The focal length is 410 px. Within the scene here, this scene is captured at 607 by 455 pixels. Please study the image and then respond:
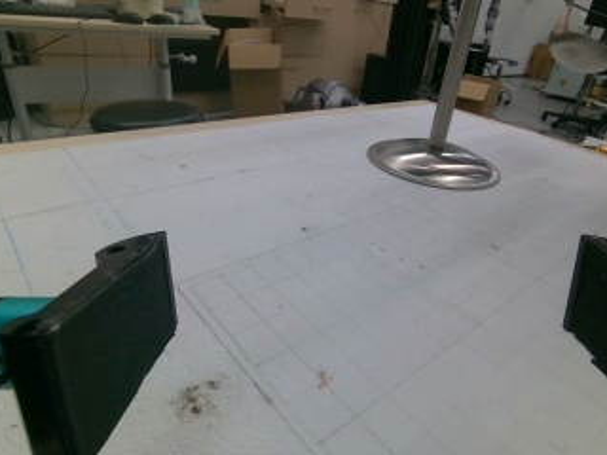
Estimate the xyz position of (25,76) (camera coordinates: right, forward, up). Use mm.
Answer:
(-1111, 1709, 605)

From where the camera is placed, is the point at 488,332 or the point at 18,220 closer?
the point at 488,332

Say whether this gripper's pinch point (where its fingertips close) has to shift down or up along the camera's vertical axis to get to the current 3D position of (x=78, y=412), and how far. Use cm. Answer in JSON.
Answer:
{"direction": "down", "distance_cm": 1.9}

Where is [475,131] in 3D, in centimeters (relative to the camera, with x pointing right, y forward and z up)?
(27.5, 64.3, 15.4)

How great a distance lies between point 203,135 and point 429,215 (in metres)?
0.285

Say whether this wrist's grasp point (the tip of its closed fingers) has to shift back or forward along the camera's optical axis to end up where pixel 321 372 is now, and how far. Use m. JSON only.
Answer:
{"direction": "forward", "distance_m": 0.082}

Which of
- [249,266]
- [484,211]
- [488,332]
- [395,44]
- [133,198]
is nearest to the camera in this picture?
[488,332]

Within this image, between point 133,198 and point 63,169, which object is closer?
point 133,198

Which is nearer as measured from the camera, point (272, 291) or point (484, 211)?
point (272, 291)

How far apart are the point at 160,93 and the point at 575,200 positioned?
1925 mm

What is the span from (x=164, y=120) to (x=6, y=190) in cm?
90.8

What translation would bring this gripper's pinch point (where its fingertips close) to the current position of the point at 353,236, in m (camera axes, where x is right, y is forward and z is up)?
(0.022, 0.201, 0.001)

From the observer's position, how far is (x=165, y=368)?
0.190m

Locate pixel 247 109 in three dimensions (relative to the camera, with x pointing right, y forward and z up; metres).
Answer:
(-0.312, 2.345, 0.669)

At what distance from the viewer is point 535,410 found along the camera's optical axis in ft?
0.600

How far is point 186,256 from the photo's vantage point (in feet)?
0.889

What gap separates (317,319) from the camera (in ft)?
0.746

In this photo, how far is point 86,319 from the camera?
62 mm

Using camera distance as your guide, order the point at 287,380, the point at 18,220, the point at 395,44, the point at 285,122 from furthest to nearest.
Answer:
the point at 395,44 → the point at 285,122 → the point at 18,220 → the point at 287,380

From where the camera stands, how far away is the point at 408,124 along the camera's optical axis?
0.643 metres

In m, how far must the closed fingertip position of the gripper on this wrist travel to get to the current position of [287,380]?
0.102

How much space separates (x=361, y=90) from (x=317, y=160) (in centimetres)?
303.1

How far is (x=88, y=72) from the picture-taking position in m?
1.801

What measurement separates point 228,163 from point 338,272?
206 mm

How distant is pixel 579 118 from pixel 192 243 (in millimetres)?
3724

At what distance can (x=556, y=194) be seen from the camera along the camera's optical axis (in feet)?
1.411

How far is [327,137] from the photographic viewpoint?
21.14 inches
